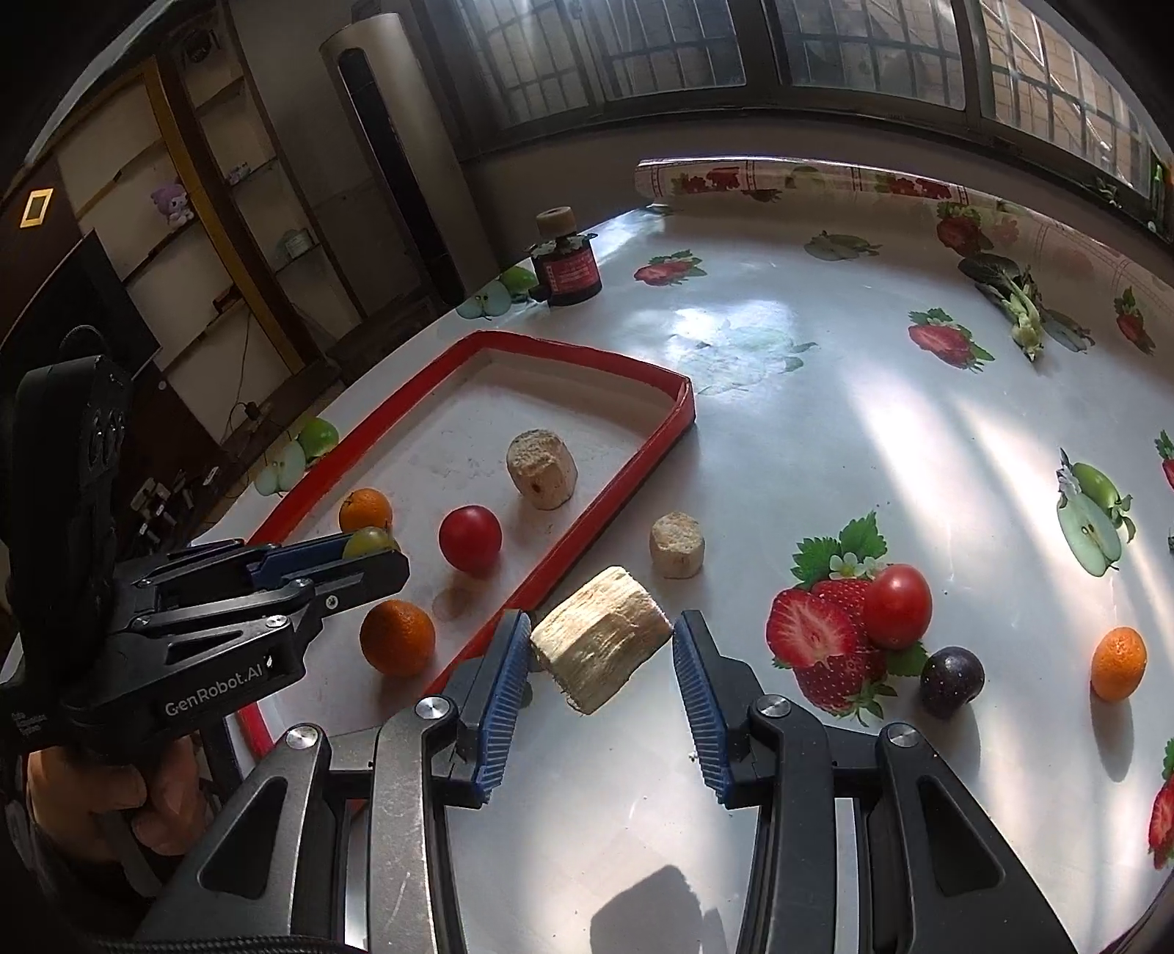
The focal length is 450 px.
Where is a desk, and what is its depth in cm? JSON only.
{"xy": [844, 412], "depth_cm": 23.4}
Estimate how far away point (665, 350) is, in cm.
31.1
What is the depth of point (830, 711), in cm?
14.4
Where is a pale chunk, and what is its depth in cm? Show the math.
Position in the image: (600, 646)
Edges: (552, 677), (652, 597)
Size in the image = √((652 − 552)² + (677 − 597)²) = 128 px
True size ≈ 3.4 cm
Distance from the camera = focal length × true size / size in the image = 450 × 3.4 / 128 = 12.0 cm
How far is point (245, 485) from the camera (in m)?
1.31
